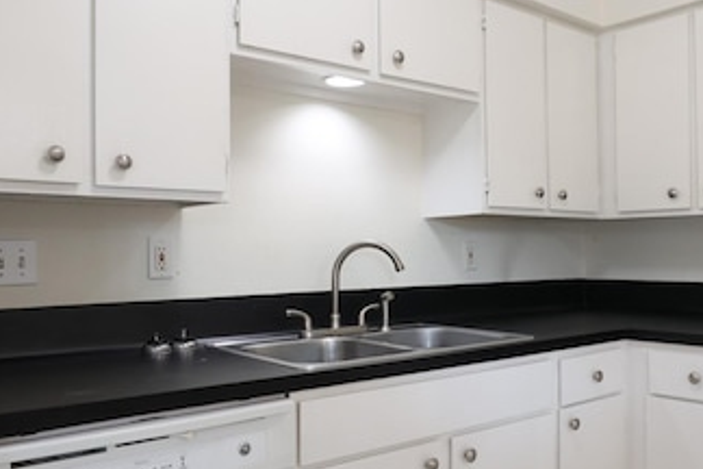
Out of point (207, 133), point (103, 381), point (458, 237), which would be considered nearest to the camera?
point (103, 381)

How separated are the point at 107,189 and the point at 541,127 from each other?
1.58 meters

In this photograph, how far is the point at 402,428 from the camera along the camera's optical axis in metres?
1.71

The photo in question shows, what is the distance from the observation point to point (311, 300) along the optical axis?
2317 mm

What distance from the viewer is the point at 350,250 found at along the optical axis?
7.55ft

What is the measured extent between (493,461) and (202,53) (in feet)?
4.34

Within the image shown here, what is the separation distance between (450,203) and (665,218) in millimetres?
1035

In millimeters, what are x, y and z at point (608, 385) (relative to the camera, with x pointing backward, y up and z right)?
(-2221, -500, 855)

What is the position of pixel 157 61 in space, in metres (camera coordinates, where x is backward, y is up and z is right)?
(-1.73, 0.41, -0.45)

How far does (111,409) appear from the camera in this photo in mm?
1317

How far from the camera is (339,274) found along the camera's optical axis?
2.35 metres

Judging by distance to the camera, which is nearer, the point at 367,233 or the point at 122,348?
the point at 122,348

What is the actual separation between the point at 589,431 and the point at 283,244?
1151mm

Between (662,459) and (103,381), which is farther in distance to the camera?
(662,459)

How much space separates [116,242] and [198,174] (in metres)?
0.37

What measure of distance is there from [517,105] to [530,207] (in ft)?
1.23

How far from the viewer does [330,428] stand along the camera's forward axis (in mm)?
1593

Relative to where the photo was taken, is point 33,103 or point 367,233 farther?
point 367,233

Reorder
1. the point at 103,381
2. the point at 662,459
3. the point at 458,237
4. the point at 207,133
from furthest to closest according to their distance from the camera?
1. the point at 458,237
2. the point at 662,459
3. the point at 207,133
4. the point at 103,381

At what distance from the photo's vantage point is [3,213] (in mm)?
1832

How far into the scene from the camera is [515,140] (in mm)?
2492

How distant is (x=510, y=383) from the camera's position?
76.7 inches

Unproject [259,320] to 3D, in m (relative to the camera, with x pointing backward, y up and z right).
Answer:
(-2.21, -0.27, -0.28)
